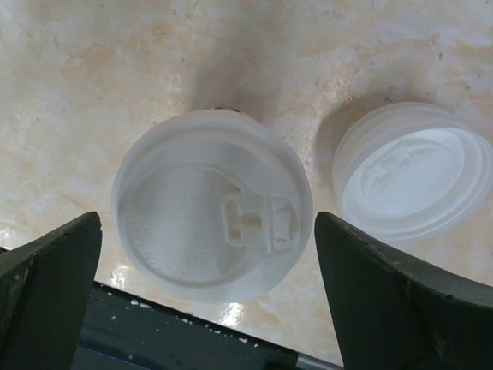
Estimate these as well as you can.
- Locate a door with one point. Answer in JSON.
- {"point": null}
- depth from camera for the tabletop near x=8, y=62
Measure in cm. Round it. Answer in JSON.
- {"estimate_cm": 26}
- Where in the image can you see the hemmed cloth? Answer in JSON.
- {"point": null}
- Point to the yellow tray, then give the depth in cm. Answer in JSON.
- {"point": null, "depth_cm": null}
